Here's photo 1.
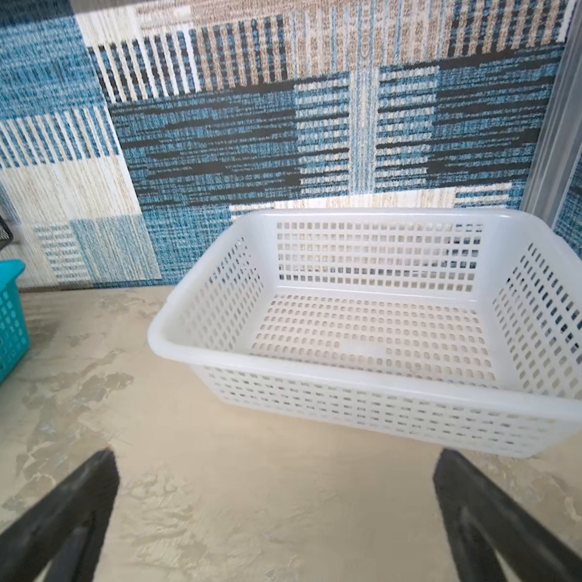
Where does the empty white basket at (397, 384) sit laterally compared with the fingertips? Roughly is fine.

Right: 8 centimeters.

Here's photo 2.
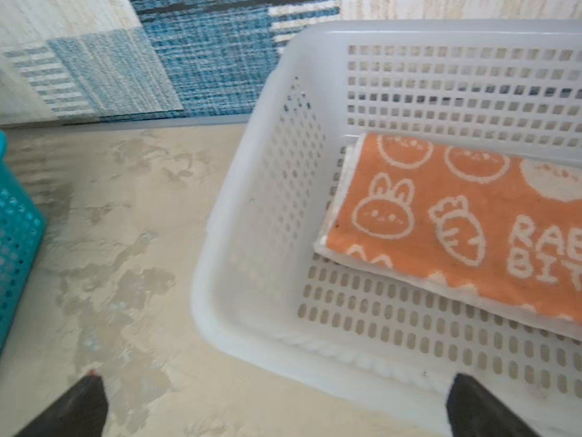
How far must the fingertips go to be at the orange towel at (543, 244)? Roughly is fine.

Roughly 26 centimeters.

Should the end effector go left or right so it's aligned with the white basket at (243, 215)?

Left.

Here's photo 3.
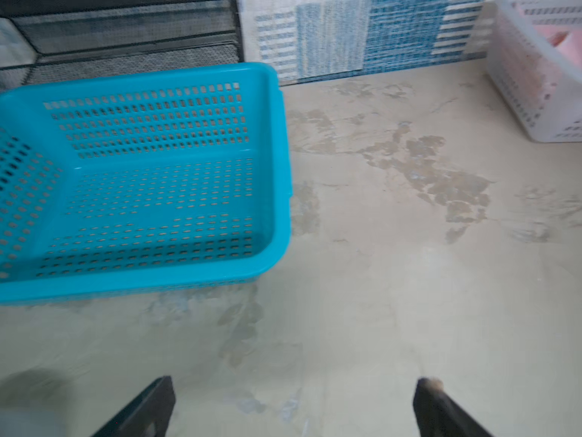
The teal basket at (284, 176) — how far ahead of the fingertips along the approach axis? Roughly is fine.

Roughly 15 centimeters.

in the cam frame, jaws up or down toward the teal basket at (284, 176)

Up.

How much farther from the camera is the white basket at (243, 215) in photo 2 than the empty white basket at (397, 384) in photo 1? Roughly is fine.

4 centimeters.

